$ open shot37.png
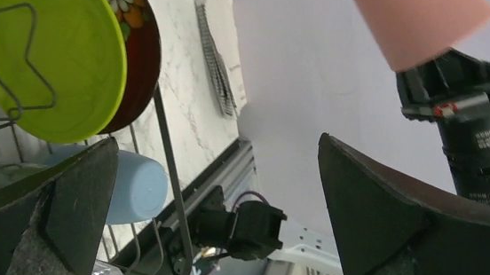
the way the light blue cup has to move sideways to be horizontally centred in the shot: right.
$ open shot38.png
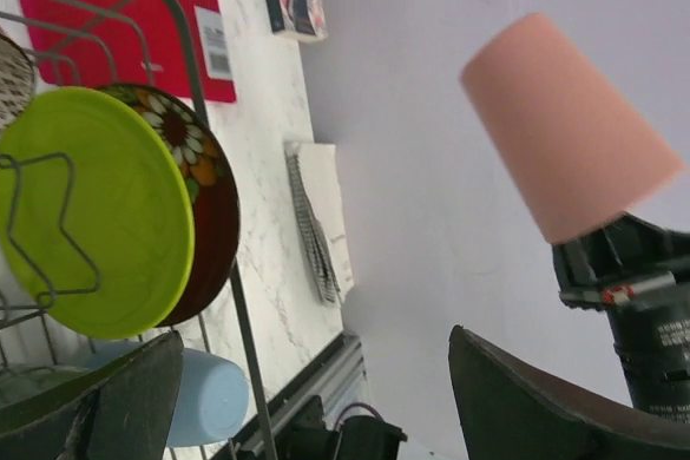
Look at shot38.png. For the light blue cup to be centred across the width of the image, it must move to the right.
